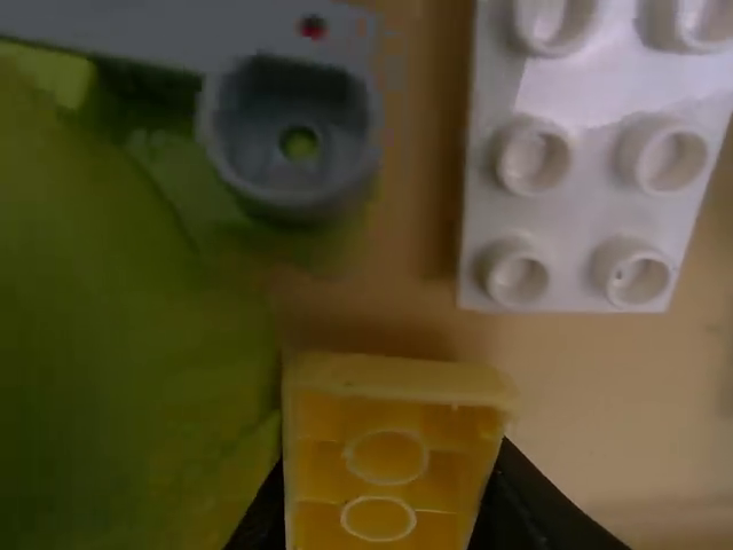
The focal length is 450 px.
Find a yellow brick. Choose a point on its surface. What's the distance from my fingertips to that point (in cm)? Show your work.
Where the fingertips would meet: pixel (378, 441), depth ~ 9.5 cm
Yellow brick: pixel (386, 457), depth ~ 6.7 cm
Forward = object depth - fingertip depth = 6.7 - 9.5 = -2.8 cm
Right of the fingertips ~ 0.1 cm
Down from the fingertips ~ -0.8 cm
Straight-line distance = sqrt(forward**2 + right**2 + down**2) = sqrt((-2.8)**2 + 0.1**2 + (-0.8)**2) = 2.9 cm
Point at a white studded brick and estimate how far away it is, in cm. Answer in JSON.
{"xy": [584, 172], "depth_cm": 5.8}
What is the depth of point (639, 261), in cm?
6.5
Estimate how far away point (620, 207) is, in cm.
6.0
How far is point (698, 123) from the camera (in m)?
0.06
